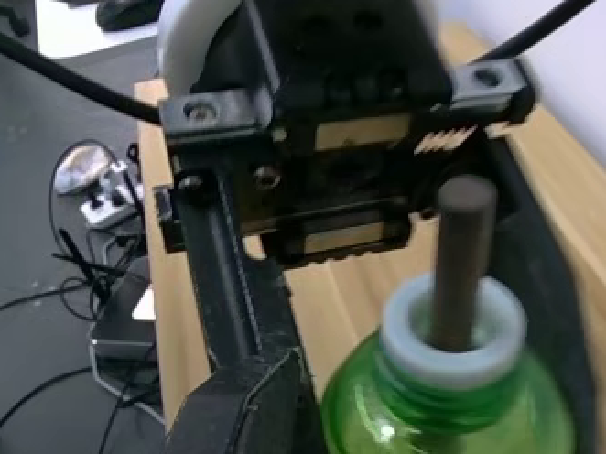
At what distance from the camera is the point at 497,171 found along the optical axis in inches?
5.88

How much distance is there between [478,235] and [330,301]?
0.295 metres

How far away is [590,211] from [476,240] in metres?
0.354

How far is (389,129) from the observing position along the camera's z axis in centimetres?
13.8

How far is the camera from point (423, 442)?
0.101 metres

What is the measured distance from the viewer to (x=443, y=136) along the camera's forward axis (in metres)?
0.147

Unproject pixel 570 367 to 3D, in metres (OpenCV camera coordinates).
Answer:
(0.048, 0.025, 0.122)

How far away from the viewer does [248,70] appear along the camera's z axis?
5.50 inches

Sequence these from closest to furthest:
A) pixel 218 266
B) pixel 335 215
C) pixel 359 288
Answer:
pixel 218 266 → pixel 335 215 → pixel 359 288

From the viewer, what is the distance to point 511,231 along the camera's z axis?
14.3 centimetres

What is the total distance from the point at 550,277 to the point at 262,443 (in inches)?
3.09

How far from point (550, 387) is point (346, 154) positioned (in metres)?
0.061

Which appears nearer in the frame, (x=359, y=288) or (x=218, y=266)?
(x=218, y=266)

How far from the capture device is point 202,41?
0.504 ft

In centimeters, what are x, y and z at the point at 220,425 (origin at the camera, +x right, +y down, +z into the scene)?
(-0.8, 2.1, 7.4)

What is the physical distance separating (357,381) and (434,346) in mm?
17

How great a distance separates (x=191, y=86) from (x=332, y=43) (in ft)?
0.125

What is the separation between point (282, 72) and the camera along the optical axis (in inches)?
5.11

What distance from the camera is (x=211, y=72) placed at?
155mm

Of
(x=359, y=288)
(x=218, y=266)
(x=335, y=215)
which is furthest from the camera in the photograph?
(x=359, y=288)

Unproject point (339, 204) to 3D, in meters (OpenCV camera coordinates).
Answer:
(0.008, -0.005, 0.156)
